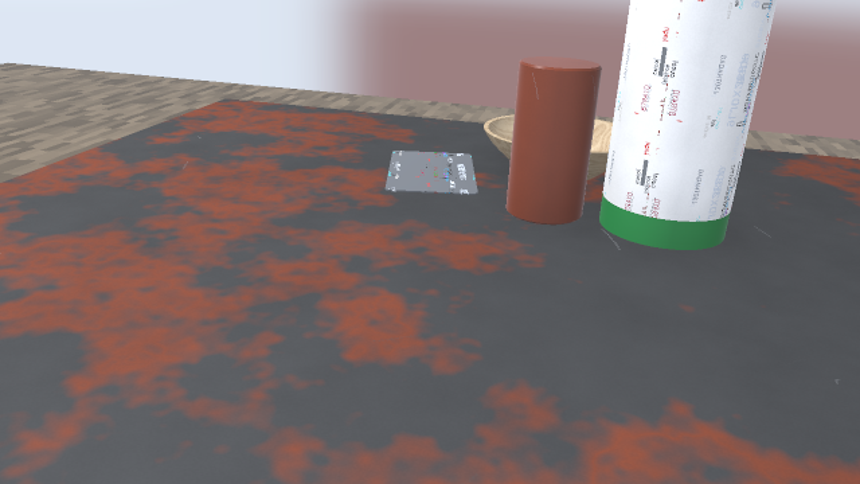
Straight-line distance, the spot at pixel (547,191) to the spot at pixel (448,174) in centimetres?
9.6
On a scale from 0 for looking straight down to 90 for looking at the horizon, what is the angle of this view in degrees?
68
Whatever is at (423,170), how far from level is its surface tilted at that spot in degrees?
0
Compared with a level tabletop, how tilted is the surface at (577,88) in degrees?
90
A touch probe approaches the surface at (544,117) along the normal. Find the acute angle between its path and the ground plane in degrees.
0
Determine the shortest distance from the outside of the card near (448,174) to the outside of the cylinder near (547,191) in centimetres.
2.3
